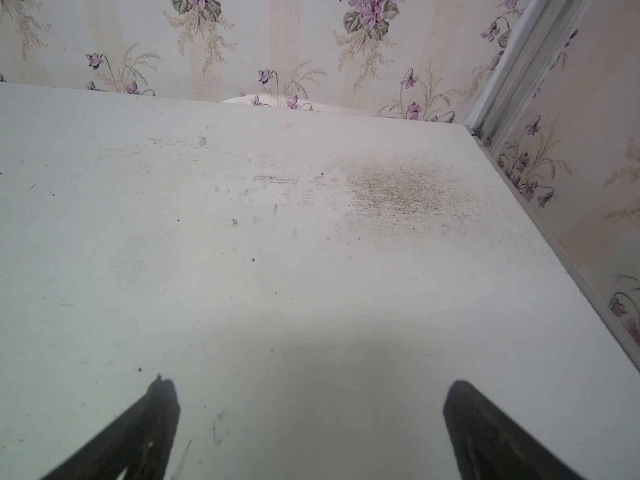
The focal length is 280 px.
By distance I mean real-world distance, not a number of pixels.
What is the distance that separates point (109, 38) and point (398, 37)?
38.7 cm

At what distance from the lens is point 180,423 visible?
0.151m

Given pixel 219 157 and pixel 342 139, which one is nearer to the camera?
pixel 219 157

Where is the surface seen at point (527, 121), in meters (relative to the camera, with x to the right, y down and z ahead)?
(0.295, -0.158, 0.404)

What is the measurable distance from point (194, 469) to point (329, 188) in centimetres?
23.0

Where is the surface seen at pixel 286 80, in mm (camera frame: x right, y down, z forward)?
(-50, -221, 405)

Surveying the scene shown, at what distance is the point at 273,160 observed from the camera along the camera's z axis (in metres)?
0.310

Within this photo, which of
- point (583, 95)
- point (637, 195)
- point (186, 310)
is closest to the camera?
point (186, 310)

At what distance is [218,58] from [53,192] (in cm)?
26.1

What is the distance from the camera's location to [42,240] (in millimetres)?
210

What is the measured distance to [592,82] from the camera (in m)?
0.322

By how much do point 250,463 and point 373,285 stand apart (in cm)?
13.2

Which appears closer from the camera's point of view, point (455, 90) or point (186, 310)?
point (186, 310)

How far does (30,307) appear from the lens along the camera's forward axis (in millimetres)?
178

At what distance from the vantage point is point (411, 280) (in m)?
0.229

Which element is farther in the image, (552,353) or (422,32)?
(422,32)

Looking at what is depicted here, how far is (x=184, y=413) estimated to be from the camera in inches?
6.07

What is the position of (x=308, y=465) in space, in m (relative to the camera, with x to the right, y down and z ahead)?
(-0.006, 0.110, 0.148)

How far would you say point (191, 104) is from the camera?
0.367 metres

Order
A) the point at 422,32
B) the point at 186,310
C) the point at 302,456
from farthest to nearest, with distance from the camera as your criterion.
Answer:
the point at 422,32
the point at 186,310
the point at 302,456

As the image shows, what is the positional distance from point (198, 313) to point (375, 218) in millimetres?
172

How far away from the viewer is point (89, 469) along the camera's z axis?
0.059 metres

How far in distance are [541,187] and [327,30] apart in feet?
1.136
